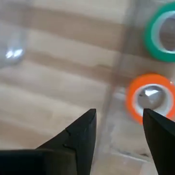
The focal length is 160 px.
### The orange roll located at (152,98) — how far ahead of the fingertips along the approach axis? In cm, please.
9.7 cm along the approach axis.

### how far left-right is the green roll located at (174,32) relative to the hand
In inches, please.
It comes to 2.8 in to the right.

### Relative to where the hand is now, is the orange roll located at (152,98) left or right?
Right, that's it.

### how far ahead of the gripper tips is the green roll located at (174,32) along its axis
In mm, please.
104 mm from the fingertips.

